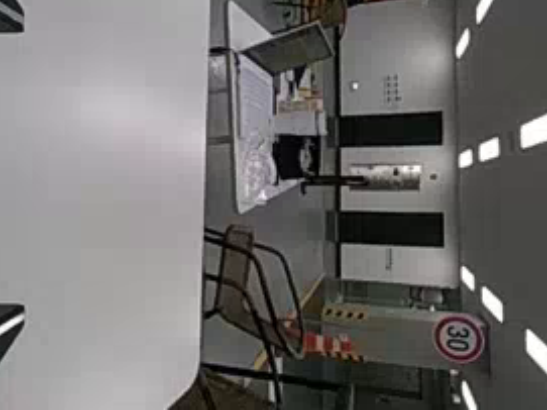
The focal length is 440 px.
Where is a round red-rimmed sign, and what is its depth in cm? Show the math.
Location: (459, 338)
Endpoints: (459, 316), (459, 362)
Size in pixels = 362 - 316 = 46 px
Actual size ≈ 47.1 cm
Depth = focal length × actual size / size in pixels = 440 × 47.1 / 46 = 450.5 cm
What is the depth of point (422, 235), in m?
10.044
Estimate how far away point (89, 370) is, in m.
0.472
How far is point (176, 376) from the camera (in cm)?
63.5
